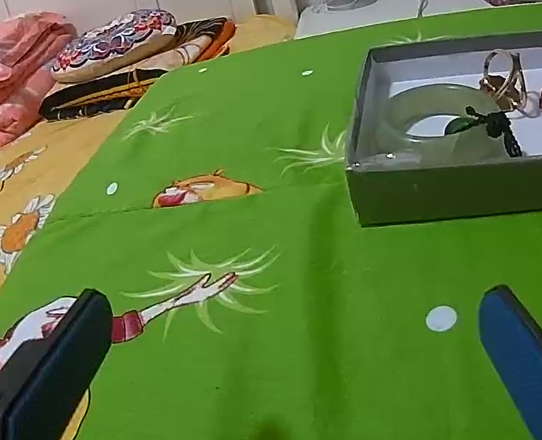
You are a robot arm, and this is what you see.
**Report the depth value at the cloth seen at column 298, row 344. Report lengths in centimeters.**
17.4 centimetres

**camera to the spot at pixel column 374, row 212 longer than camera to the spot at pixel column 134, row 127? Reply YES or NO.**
NO

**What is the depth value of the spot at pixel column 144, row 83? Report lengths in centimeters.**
97.3 centimetres

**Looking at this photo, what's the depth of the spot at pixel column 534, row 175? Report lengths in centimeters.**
17.4 centimetres

